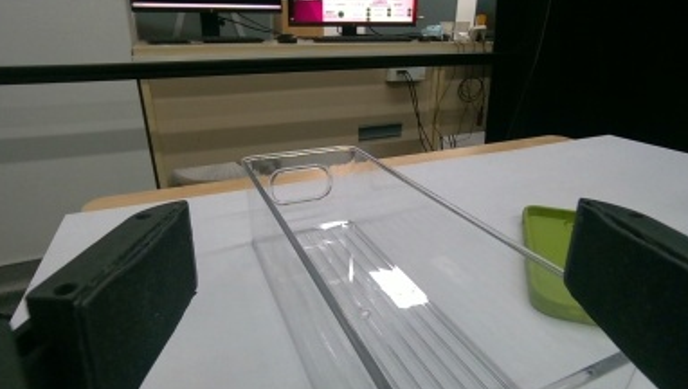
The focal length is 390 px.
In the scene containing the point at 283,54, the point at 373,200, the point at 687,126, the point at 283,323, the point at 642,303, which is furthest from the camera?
the point at 283,54

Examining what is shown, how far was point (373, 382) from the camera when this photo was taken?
0.372ft

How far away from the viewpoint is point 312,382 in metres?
0.20

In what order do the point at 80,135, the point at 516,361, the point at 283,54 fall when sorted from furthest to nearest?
the point at 283,54
the point at 80,135
the point at 516,361

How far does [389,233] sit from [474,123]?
1.77 m

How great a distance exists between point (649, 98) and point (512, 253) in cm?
134.4

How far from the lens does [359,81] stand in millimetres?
1593

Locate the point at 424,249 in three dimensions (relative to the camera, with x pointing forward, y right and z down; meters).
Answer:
(0.265, 0.054, 0.037)

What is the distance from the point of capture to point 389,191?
0.29 m

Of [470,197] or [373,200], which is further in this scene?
[470,197]

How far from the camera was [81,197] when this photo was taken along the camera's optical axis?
1292 mm

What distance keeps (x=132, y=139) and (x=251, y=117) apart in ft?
1.36

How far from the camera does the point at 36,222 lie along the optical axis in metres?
1.26

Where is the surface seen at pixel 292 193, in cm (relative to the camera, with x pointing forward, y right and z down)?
(36.1, -4.8, -0.1)

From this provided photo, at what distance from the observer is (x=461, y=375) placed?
0.674 ft

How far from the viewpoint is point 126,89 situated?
1.24 m

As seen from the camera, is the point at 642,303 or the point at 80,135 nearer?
the point at 642,303

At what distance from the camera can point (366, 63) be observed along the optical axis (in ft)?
4.02

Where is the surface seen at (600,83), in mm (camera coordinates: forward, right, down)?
(1330, 874, -378)

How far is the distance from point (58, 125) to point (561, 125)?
1.76 meters

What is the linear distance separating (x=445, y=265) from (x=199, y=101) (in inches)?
51.93

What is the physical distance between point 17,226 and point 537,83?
1.89m
